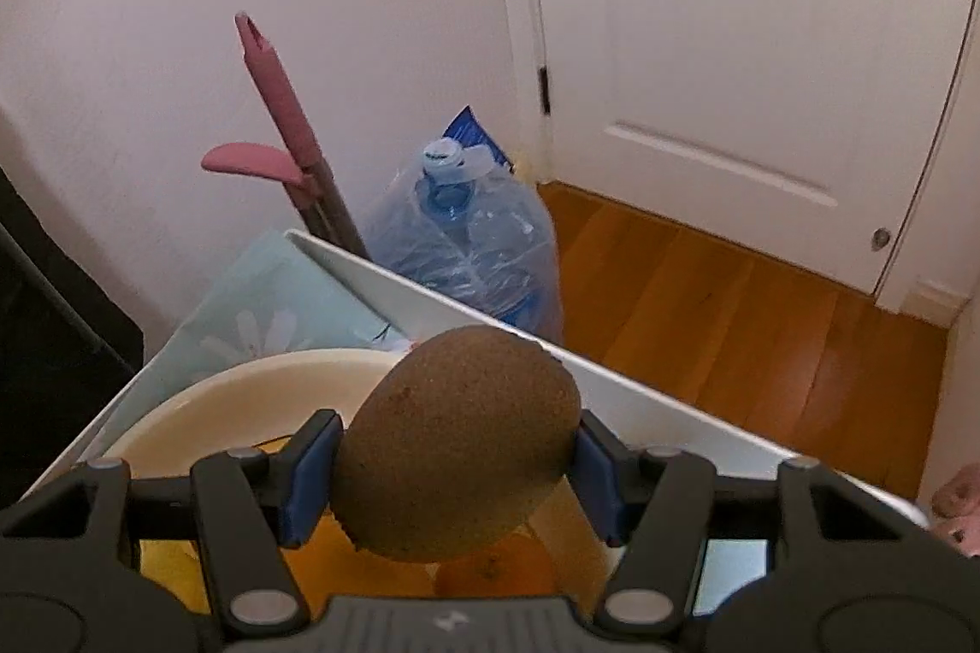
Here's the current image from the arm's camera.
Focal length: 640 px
Compare the depth of the brown kiwi and the light blue daisy cloth near <272, 303>; which is closer to the camera?
=> brown kiwi
narrower than 3 cm, the brown kiwi? (yes/no)
=> No
Judging from the image, how far is the brown kiwi near <463, 442> from the light blue daisy cloth near <272, 303>? Report lengths in centimeters.
=> 15.1
